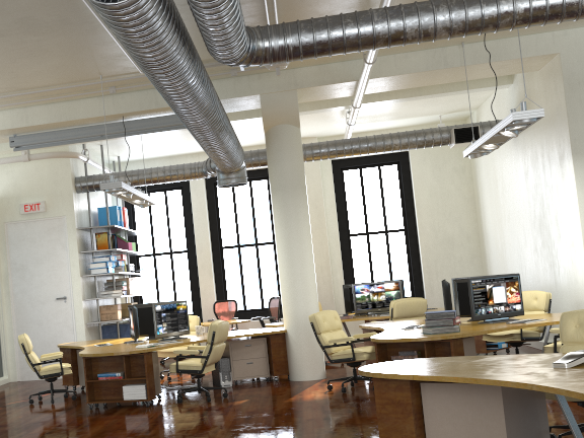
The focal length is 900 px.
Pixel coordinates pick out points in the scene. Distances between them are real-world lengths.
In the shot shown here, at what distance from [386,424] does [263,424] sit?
9.34 ft

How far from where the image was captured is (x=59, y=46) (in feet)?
33.9

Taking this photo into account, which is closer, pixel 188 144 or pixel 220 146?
pixel 220 146

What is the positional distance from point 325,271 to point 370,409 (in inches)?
381

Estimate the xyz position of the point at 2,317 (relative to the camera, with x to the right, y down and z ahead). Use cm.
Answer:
(-533, 185, 1612)

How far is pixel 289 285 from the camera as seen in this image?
13.3 meters

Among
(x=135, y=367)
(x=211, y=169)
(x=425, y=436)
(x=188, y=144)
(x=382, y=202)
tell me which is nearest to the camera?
(x=425, y=436)

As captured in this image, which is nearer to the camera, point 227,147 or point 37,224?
point 227,147

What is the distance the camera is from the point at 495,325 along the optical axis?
1087 cm

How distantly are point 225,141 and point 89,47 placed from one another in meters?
2.47

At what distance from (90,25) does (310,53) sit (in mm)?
2913

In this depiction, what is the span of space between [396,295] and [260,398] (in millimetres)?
5058

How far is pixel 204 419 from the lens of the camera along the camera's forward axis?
998 cm

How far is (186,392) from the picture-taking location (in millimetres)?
11583

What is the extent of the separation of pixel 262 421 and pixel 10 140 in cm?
667

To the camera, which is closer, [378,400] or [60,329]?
[378,400]

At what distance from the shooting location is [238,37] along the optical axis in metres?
7.38

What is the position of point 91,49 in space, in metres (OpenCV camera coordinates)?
(-2.37, -2.06, 10.66)

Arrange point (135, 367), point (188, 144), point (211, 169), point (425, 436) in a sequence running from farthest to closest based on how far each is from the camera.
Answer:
point (188, 144) > point (211, 169) > point (135, 367) > point (425, 436)

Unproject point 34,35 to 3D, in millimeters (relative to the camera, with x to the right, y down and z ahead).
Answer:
(-2833, -2068, 9797)

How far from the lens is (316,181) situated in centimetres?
1982

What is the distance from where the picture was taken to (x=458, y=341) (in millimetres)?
10113

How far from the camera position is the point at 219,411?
10.6 metres
